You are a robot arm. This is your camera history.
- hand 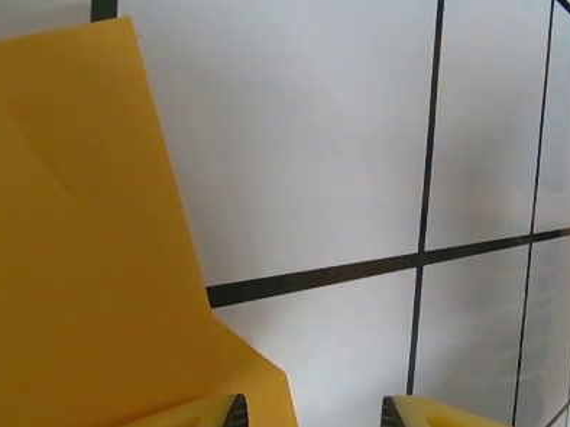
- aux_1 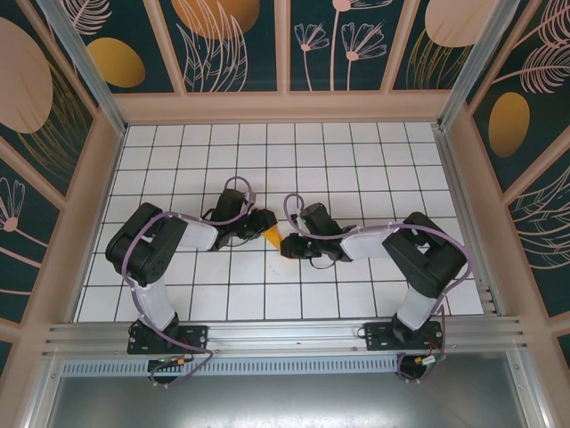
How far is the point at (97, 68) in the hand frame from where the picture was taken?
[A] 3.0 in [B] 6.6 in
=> A
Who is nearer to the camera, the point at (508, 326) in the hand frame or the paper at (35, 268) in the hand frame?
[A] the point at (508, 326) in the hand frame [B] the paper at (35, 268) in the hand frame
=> B
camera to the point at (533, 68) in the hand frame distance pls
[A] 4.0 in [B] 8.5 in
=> B
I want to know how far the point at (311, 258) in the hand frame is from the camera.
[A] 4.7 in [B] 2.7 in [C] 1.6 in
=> A
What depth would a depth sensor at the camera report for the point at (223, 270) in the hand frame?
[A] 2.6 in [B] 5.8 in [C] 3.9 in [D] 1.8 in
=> C
